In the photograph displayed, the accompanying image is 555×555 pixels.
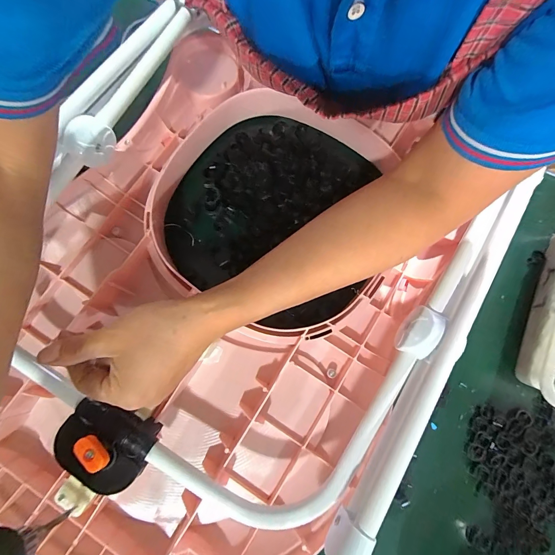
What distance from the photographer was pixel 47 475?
0.320m

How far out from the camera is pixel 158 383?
24.0 cm

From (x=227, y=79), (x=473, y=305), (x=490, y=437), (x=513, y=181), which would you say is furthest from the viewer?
(x=227, y=79)

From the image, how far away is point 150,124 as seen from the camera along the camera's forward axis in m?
0.373

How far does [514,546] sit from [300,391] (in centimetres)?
28.4

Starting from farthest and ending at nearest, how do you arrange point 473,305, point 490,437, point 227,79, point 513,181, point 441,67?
point 227,79
point 490,437
point 473,305
point 513,181
point 441,67

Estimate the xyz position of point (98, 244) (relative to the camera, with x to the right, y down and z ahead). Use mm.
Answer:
(-209, -38, 365)

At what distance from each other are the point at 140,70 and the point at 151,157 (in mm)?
90

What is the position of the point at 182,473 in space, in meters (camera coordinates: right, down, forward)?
(-0.084, 0.175, 0.279)

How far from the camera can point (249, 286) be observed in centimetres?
24.1

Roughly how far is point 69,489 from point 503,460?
452mm

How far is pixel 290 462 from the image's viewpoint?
328mm

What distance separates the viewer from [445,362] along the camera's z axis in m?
0.254

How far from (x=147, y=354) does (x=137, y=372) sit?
0.60 inches

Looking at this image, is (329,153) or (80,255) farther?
(329,153)

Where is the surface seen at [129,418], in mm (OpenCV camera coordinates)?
(-139, 132, 293)

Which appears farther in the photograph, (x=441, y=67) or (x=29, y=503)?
(x=29, y=503)

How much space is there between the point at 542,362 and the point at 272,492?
30.9 cm

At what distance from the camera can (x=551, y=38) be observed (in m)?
0.149

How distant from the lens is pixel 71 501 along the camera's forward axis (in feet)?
0.934

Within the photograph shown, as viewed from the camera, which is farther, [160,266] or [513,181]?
[160,266]

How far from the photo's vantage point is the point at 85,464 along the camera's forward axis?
0.849 feet

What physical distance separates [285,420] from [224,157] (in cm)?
32.4
